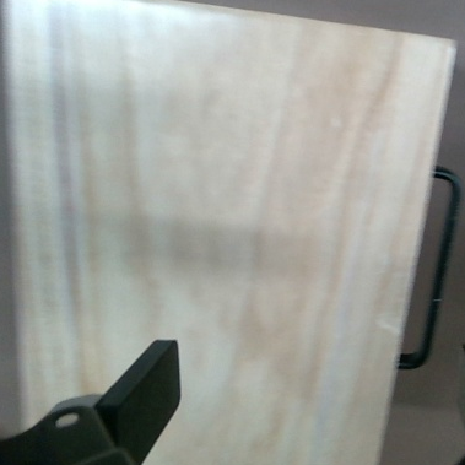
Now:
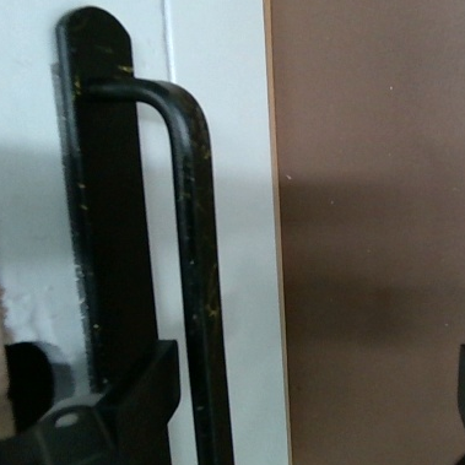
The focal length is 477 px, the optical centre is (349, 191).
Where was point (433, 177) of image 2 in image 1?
out of view
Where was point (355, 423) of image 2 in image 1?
[410, 324]
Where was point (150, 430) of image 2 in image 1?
on the gripper
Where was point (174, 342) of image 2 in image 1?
on the gripper
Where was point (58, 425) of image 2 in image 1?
on the gripper
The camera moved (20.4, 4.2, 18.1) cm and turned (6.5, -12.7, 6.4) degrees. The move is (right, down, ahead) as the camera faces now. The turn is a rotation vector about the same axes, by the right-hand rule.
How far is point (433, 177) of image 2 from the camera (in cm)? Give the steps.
In image 1: out of view, so can't triangulate
Depth by eye ≈ 28.5 cm
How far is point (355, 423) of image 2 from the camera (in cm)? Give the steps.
In image 1: (410, 324)
Lens distortion: small
Without the rotation = (410, 324) rotated by (-6.5, 12.7, -6.4) degrees = (547, 380)
Shift in x = 547 − 355 = 192 px
Pixels from centre = 547 − 349 = 198 px
Depth = (focal length × move right − pixels from centre × move ahead) ÷ shift = (477 × 20.4 − 198 × 18.1) ÷ 192 = (9730.8 − 3583.8) ÷ 192 = 6147 ÷ 192 = 32.0 cm
